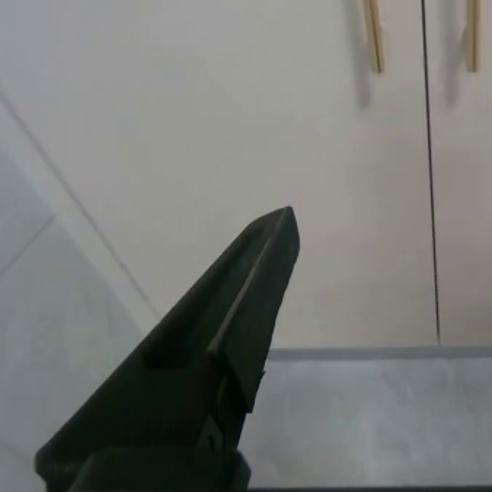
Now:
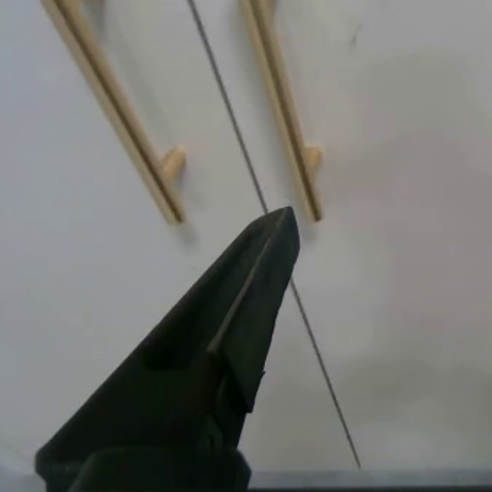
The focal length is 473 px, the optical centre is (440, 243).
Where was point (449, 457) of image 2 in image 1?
out of view
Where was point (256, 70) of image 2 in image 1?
out of view
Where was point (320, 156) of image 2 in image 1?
[481, 37]
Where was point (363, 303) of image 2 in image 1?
[479, 163]
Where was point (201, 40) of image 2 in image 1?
out of view
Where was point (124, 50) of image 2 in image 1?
out of view
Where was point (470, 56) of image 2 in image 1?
out of view
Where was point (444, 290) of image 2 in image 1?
out of view
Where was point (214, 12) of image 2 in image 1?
out of view
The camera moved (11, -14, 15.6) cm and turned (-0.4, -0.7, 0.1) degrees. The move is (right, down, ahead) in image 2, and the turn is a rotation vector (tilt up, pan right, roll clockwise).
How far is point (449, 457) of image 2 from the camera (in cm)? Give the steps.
Match in image 1: out of view, so can't triangulate
Depth ≈ 60.0 cm
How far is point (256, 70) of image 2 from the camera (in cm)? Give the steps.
Match in image 1: out of view, so can't triangulate
Depth ≈ 23.3 cm
